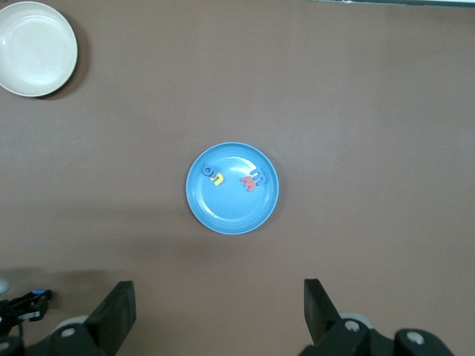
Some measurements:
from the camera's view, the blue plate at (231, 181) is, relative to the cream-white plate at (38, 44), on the right.
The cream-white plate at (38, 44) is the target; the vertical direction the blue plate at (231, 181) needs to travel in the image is up.
